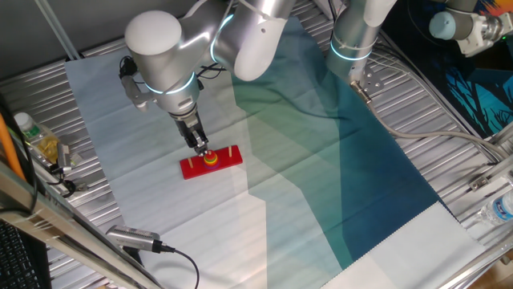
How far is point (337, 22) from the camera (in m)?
1.040
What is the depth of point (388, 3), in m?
0.921
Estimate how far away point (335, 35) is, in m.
1.062
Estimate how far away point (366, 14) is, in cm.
92.8
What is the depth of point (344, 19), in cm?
100.0
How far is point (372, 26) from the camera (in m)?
0.980
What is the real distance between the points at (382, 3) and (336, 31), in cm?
17.2
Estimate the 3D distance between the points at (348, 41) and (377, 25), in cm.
8.7
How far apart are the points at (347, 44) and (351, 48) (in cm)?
1.8
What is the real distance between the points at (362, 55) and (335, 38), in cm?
9.7
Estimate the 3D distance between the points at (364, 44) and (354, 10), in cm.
12.0
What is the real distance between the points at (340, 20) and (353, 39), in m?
0.065
